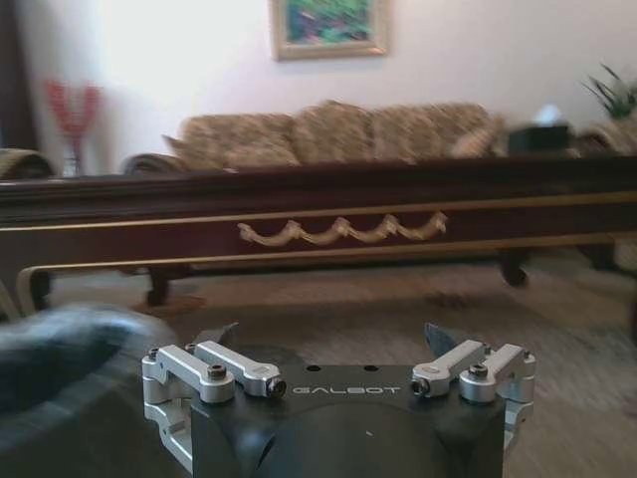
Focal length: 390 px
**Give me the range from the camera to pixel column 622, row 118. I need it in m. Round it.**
The z-distance from the camera to pixel column 622, row 118 is 2.5 m.

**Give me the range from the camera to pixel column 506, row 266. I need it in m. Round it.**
The z-distance from the camera to pixel column 506, row 266 is 1.6 m.

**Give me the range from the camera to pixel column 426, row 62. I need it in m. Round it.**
The z-distance from the camera to pixel column 426, row 62 is 2.8 m.

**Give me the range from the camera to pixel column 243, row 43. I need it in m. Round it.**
The z-distance from the camera to pixel column 243, row 43 is 2.8 m.

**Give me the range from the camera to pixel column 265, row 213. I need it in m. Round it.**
The z-distance from the camera to pixel column 265, row 213 is 0.9 m.

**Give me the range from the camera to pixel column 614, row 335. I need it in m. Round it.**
The z-distance from the camera to pixel column 614, row 335 is 1.1 m.

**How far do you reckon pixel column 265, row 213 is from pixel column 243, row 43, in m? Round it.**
Pixel column 265, row 213 and pixel column 243, row 43 are 2.4 m apart.

